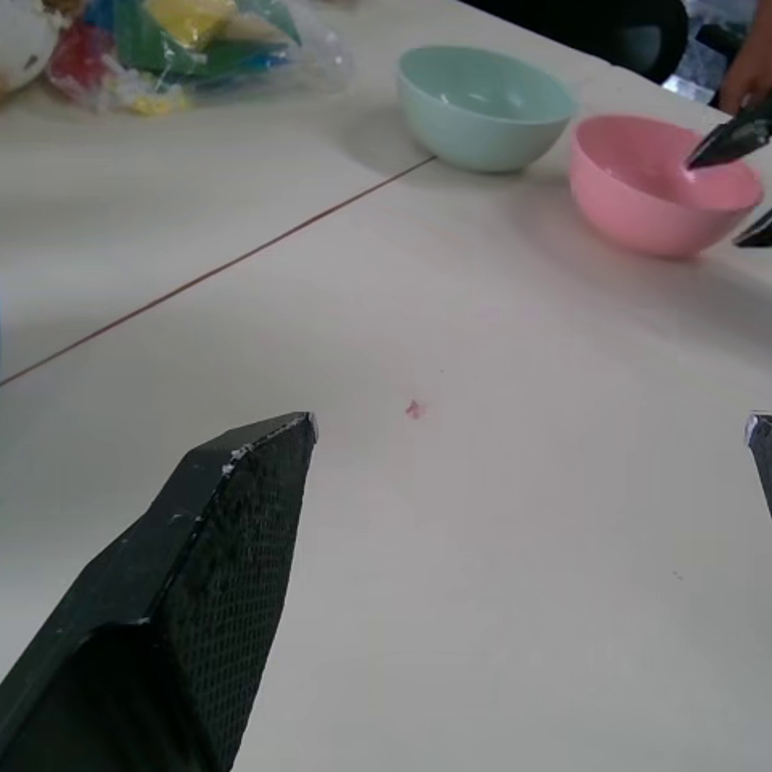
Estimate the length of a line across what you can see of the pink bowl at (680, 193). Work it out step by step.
Actual size ≈ 11.1 cm
Endpoints: (570, 166), (751, 211)
Size in pixels = √((751 − 570)² + (211 − 166)²) = 187 px
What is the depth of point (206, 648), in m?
0.064
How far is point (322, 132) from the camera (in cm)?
43.2
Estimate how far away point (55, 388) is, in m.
0.238
